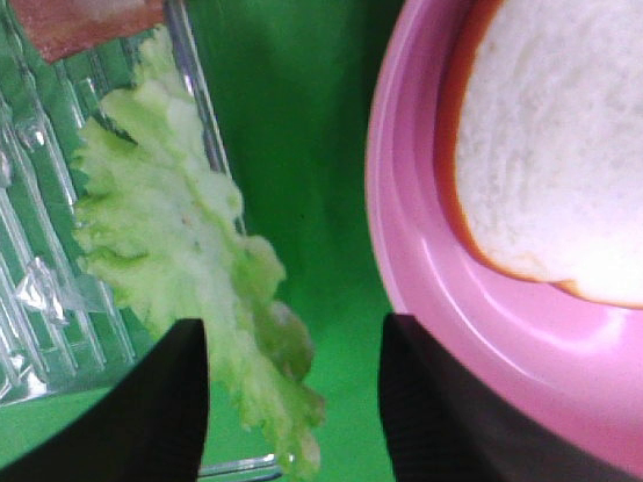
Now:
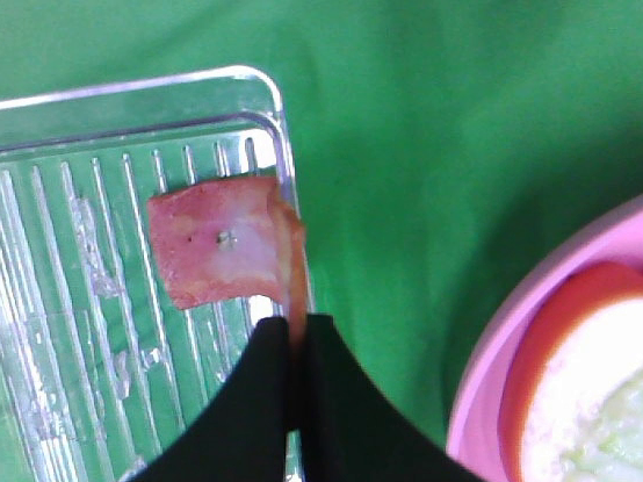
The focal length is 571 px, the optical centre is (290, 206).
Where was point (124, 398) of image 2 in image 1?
[7, 187]
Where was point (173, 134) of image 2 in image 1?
out of view
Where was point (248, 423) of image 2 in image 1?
on the gripper
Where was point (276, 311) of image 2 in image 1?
[166, 54]
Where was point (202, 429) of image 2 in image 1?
on the gripper
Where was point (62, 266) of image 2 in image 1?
out of view
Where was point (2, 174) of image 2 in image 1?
out of view
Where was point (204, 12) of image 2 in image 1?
out of view
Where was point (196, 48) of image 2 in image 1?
out of view
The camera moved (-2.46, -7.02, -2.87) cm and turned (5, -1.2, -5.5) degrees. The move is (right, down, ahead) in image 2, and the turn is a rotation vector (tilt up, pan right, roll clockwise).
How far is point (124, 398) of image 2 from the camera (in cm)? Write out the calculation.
In image 1: (7, 187)
Lens distortion: small
Corrected for the turn = (7, 187) rotated by (-5, 1.2, 5.5) degrees = (23, 211)
Disparity in y = 211 - 398 = -187 px
Pixels from centre = 211 - 206 = 5 px
Depth = (focal length × move down - pixels from centre × move ahead) / disparity = (571 × (-7.02) - 5 × (-2.87)) / (-187) = (-4008.42 - (-14.35)) / (-187) = -3994.07 / (-187) = 21.4 cm
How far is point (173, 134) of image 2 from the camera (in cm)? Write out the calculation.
In image 1: out of view, so can't triangulate
Depth ≈ 19.3 cm
